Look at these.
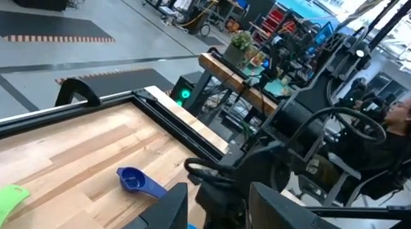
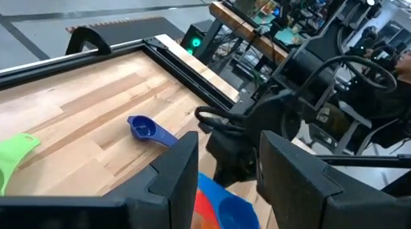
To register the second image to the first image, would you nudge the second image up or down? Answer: down
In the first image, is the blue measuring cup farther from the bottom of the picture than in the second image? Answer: no
